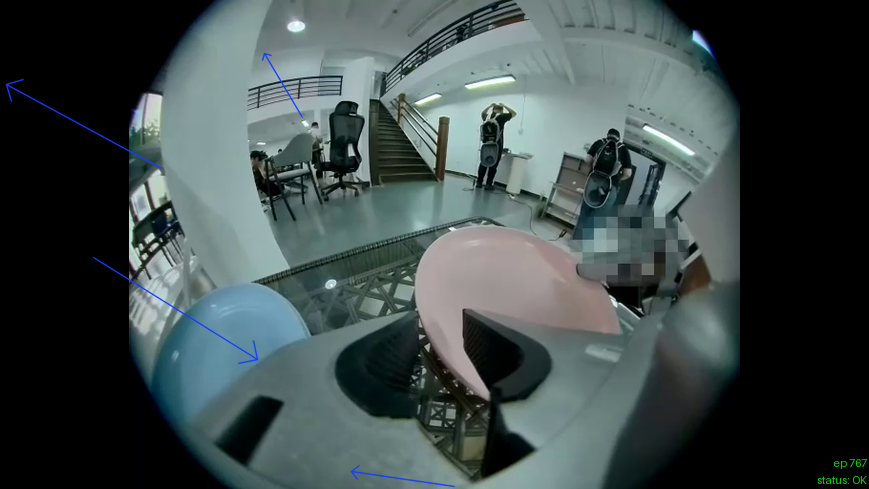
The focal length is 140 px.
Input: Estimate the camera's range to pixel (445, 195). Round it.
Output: 201 centimetres
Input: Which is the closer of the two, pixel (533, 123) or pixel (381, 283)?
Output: Pixel (381, 283)
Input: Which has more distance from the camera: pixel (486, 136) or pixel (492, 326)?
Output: Pixel (486, 136)
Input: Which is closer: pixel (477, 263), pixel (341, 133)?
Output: Pixel (477, 263)
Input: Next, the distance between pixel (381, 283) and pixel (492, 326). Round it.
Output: 15 centimetres
